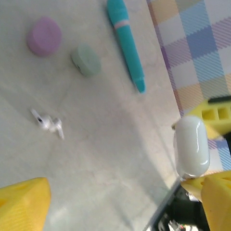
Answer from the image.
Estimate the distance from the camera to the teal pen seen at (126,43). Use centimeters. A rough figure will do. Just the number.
45
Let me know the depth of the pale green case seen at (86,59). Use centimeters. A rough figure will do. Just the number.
34
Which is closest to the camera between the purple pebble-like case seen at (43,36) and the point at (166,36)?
purple pebble-like case seen at (43,36)
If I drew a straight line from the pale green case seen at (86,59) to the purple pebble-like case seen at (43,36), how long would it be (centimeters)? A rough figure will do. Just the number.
8
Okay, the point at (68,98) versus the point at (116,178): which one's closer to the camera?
point at (68,98)
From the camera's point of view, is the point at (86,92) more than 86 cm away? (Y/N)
N.
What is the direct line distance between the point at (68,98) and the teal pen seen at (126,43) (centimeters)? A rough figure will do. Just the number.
22
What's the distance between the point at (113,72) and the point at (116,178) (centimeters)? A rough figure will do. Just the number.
23
